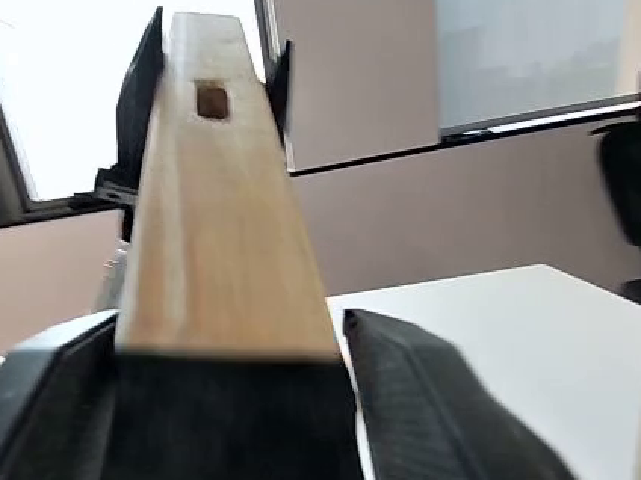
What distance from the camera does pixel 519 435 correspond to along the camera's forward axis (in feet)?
0.206

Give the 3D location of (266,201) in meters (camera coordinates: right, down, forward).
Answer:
(-0.014, -0.010, 0.123)

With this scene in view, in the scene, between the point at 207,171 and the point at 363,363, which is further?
the point at 207,171

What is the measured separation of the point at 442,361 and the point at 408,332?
0.012 metres

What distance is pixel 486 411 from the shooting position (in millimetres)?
65

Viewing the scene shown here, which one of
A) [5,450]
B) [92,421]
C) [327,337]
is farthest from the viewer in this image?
[327,337]

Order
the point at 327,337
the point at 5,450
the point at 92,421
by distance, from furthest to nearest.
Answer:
the point at 327,337
the point at 92,421
the point at 5,450

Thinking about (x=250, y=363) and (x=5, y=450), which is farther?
(x=250, y=363)

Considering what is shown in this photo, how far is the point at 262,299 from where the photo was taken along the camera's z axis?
100 millimetres

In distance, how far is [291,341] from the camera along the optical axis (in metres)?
0.094

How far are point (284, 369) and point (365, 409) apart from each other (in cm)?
1.8

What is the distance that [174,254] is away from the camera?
0.341 ft

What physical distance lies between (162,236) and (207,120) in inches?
2.05

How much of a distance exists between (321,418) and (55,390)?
0.050 metres

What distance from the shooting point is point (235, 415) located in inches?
3.41

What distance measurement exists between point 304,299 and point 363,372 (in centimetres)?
2.1

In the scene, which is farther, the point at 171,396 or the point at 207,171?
the point at 207,171

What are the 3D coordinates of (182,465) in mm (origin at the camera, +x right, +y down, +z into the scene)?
(-26, 43, 81)

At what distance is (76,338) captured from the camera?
0.075 m

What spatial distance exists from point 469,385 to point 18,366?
0.226ft

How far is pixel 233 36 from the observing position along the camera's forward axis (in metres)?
0.208

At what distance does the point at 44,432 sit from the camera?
0.189 ft

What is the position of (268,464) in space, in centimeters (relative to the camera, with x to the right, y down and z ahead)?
(-1.0, 4.3, 8.4)
